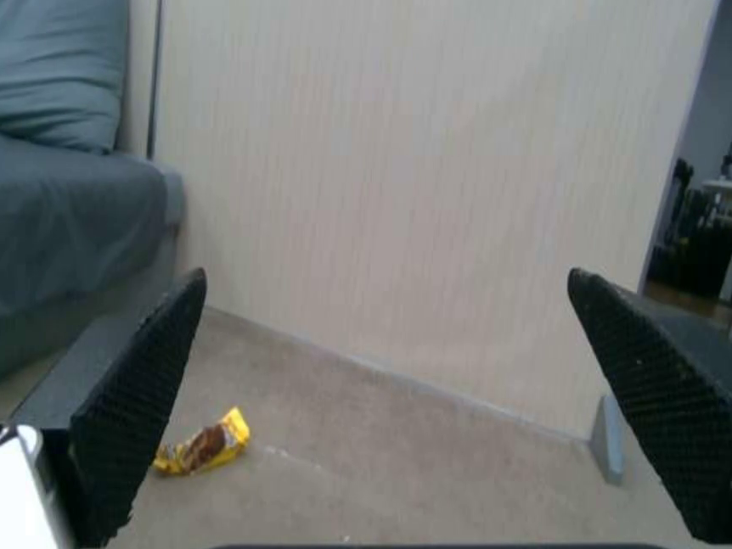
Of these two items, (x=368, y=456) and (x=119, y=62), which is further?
(x=119, y=62)

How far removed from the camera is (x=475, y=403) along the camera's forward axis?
112.0cm

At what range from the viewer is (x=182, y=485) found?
2.129ft

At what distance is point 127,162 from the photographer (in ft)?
3.42

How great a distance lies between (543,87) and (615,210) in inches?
10.54

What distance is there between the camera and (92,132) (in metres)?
1.03

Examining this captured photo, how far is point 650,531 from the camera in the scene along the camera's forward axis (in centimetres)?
82.9

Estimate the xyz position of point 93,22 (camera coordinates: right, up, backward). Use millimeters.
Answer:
(-717, 498, -1062)

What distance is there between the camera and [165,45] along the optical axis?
1.14m

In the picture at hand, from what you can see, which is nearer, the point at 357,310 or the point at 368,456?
the point at 368,456

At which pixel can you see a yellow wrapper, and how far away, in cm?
[203, 444], 68.9 cm

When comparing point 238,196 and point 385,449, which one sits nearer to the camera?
point 385,449

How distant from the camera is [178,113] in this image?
116.0 cm

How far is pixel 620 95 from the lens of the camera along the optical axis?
0.92m

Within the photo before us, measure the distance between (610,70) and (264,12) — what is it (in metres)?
0.83

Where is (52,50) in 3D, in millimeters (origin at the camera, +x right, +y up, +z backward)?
(-783, 420, -1004)

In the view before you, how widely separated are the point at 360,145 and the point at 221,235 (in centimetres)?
45.8

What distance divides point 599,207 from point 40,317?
3.929 feet
